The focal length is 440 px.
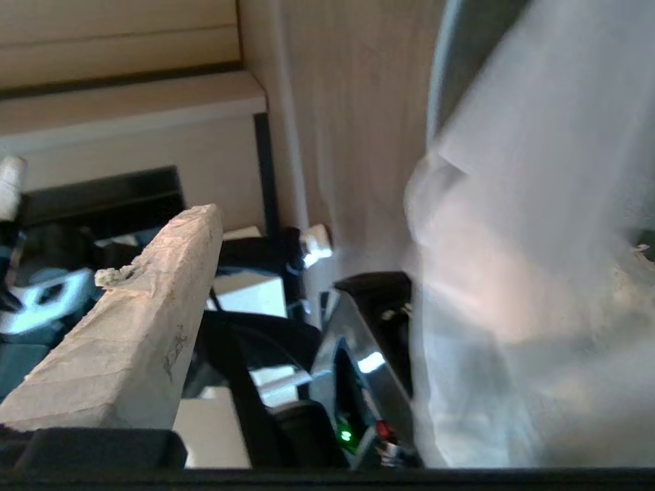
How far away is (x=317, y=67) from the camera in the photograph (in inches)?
46.12

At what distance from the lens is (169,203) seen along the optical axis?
1.977m

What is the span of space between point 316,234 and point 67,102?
3.762 ft

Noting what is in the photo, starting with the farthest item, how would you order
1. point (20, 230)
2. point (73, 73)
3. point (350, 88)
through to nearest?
point (73, 73)
point (350, 88)
point (20, 230)

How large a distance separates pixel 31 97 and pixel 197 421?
1.884 metres

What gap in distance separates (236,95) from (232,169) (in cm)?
33.0

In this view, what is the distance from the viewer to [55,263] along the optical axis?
57.6 cm

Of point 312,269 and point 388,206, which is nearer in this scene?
point 388,206

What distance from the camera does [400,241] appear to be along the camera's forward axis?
951 millimetres

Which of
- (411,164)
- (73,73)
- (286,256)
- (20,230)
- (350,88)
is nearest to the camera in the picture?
(20,230)

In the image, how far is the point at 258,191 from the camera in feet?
7.048

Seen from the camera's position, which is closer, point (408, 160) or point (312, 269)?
point (408, 160)

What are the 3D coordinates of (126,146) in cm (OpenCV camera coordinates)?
(-79.2, -39.4, 179.3)

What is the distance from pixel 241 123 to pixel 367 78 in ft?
3.681

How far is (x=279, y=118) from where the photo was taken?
173.8cm

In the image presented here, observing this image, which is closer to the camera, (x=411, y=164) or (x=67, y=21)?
(x=411, y=164)

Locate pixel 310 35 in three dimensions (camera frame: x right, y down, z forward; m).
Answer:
(-0.044, -0.555, 1.167)

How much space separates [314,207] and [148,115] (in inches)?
29.73

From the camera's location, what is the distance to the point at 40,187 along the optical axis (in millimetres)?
1771

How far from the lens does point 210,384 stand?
513 mm

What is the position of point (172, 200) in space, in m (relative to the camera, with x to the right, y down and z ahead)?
(-0.676, -0.200, 1.975)

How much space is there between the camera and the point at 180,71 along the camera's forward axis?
202.9 centimetres

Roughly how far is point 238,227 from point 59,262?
1.645 meters
